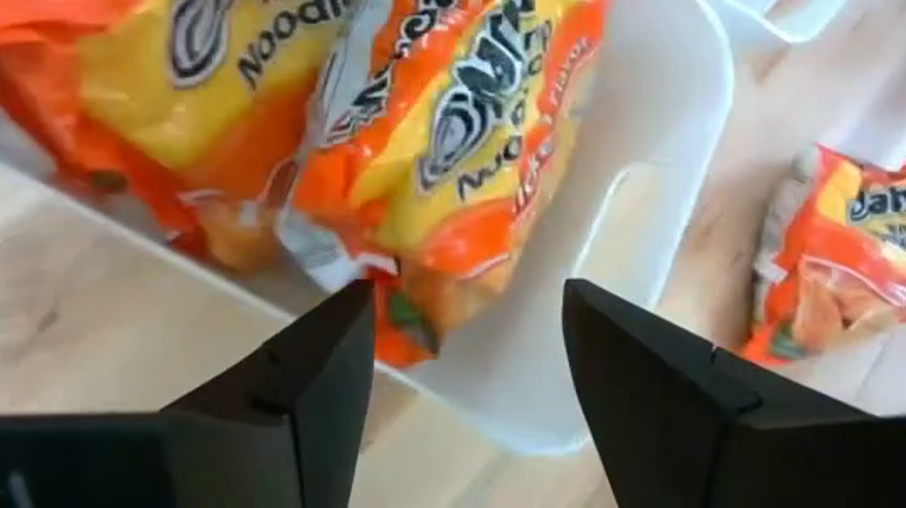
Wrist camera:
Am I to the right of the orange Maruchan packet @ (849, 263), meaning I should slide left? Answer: Nope.
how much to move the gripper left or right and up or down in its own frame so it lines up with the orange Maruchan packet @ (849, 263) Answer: Right: 20.4 cm; down: 6.1 cm.
